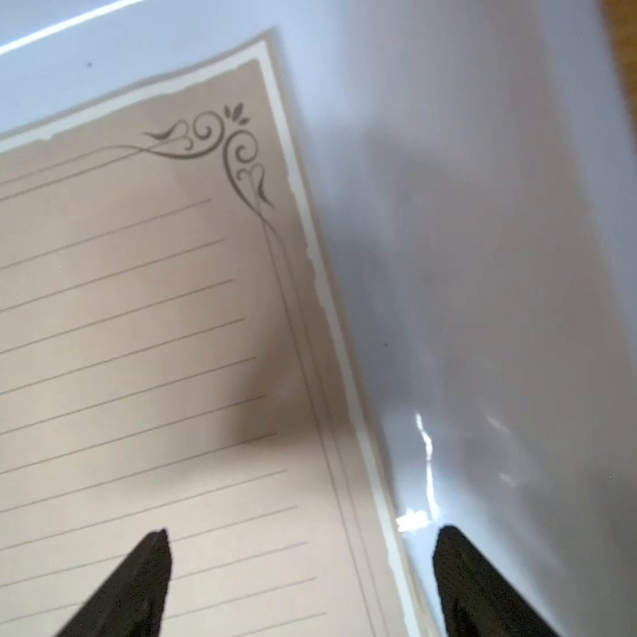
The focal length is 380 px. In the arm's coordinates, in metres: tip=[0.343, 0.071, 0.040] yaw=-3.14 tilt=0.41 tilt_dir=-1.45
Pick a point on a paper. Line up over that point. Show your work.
Paper: pixel (51, 329)
Going straight down, the gripper lands at: (299, 497)
Error right in the picture ≈ -0.081 m
Error up in the picture ≈ 0.050 m
Picture right, in the arm's axes = (cos(yaw), sin(yaw)) = (cos(-3.14), sin(-3.14)) = (-1.000, -0.002)
Picture up, in the arm's axes = (-sin(yaw), cos(yaw)) = (0.002, -1.000)
Move = error right × picture right + error up × picture up = -0.081 × (-1.000, -0.002) + 0.050 × (0.002, -1.000) = (0.081, -0.050) m
Target = tip + move = (0.343, 0.071) + (0.081, -0.050) = (0.424, 0.021) m
Length of the move = √(0.081² + (-0.050)²) = 0.095 m
Lined up before moving (within 0.02 m)? 0.095 ≥ 0.02, so no
